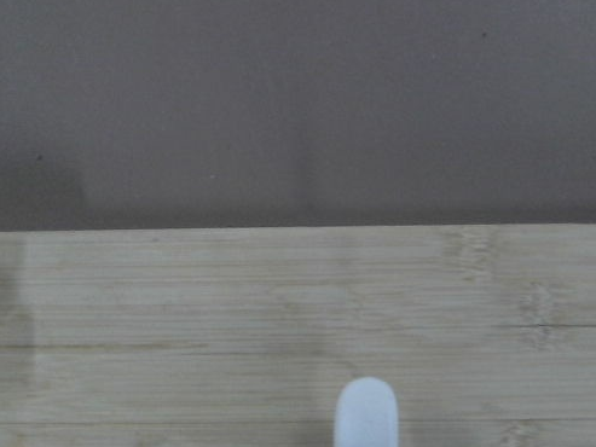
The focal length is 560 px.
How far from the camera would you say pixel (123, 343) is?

19cm.

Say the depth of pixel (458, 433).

18cm.

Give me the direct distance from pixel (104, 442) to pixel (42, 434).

2cm.

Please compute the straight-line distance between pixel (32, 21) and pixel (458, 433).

21cm.

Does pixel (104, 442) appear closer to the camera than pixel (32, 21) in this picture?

Yep.

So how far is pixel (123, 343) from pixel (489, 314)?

12cm.

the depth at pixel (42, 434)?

18cm.

